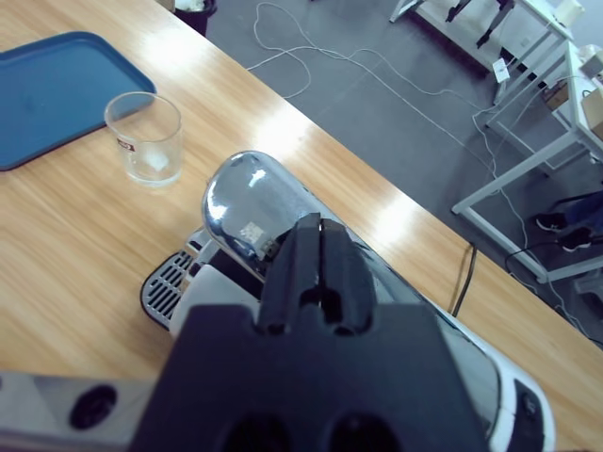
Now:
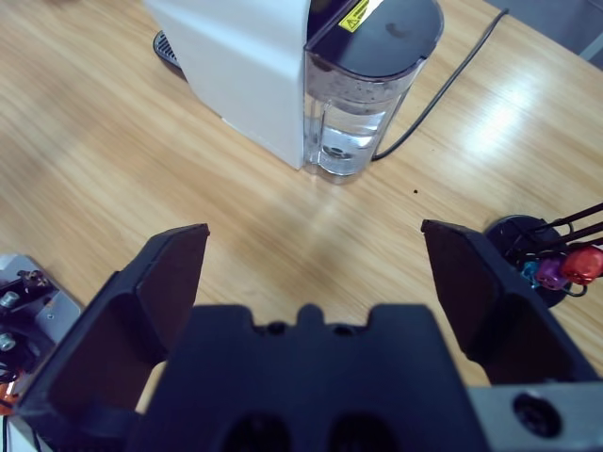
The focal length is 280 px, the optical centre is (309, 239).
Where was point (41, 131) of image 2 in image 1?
out of view
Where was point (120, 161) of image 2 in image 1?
out of view
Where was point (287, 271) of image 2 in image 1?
out of view
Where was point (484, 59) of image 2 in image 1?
[467, 298]
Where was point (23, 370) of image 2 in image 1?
out of view
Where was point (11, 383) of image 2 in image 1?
out of view
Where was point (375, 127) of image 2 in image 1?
out of view
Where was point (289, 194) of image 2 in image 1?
out of view
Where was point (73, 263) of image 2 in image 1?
out of view
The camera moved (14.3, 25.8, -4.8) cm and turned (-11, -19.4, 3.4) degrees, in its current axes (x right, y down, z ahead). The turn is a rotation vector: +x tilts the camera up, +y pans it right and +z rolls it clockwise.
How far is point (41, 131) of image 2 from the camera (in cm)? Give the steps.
In image 1: out of view, so can't triangulate
Depth ~ 34.9 cm
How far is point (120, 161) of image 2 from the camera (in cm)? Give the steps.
In image 1: out of view, so can't triangulate
Depth ~ 34.2 cm
